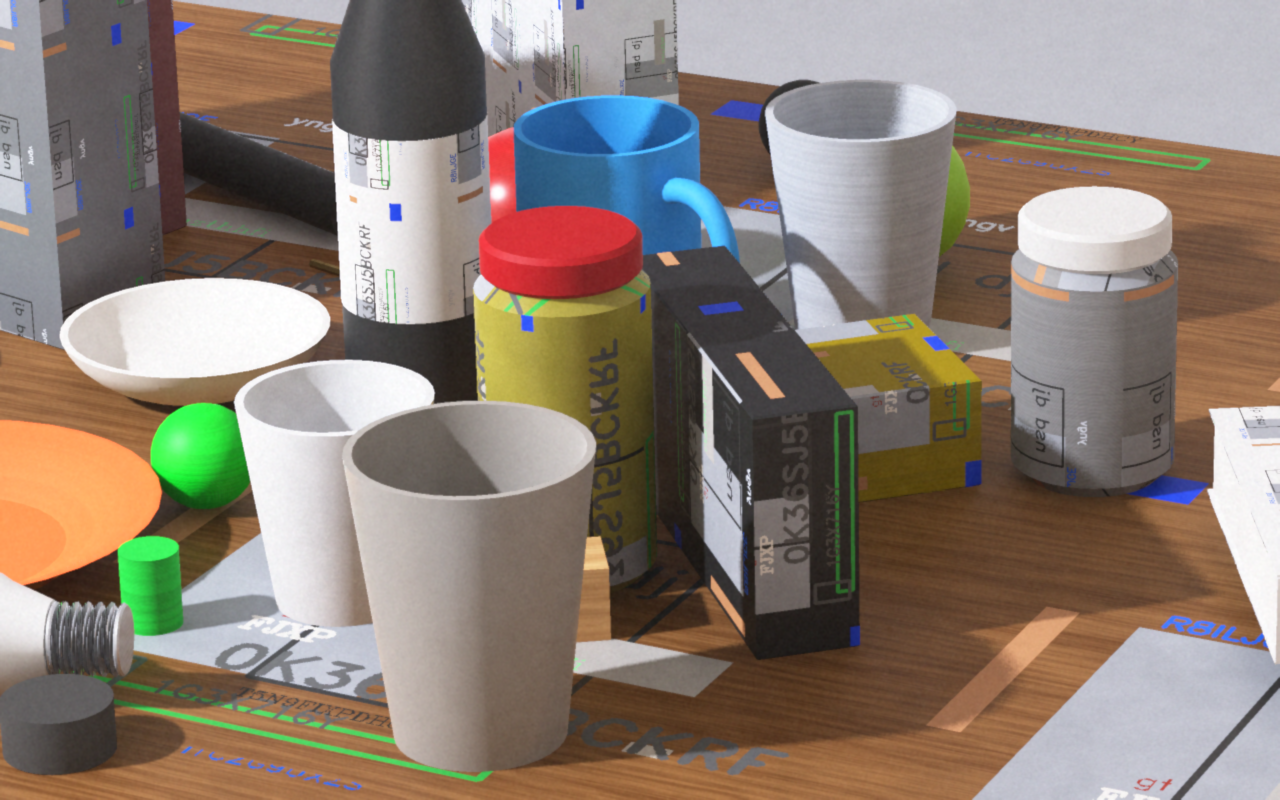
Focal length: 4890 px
closer to viewer the jar at [578, 354] vs point [183, 98] = jar at [578, 354]
point [519, 182]-the cap at [58, 724] closer to camera = cap at [58, 724]
the cup at [861, 197] depth value (meters) = 1.92
depth reading for the cylinder at [151, 584] (meters) = 1.73
distance camera to point [546, 523] (meters) = 1.59
depth separation point [757, 122] to point [1083, 2] (meters) = 2.56
point [1177, 424] distance from viewpoint (meters) = 1.89
point [653, 360] range from camera (meters) = 1.80
